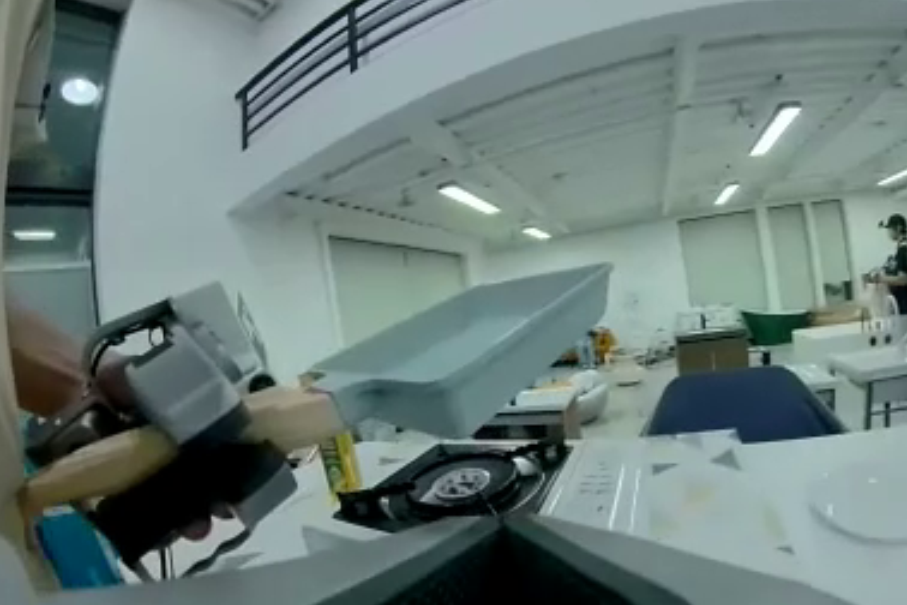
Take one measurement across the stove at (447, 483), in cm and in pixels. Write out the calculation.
True size ≈ 24.4 cm
Edge pixels: (341, 499), (560, 467)
Size in the image = √((560 − 341)² + (499 − 467)²) = 221 px
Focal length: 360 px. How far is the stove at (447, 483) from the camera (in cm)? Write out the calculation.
Distance from the camera = focal length × true size ÷ size in the image = 360 × 24.4 ÷ 221 = 39.7 cm
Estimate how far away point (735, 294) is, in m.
5.453
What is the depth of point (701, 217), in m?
5.410
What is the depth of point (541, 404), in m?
1.987
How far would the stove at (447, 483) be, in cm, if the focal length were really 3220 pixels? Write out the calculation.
Distance from the camera = focal length × true size ÷ size in the image = 3220 × 24.4 ÷ 221 = 355.5 cm
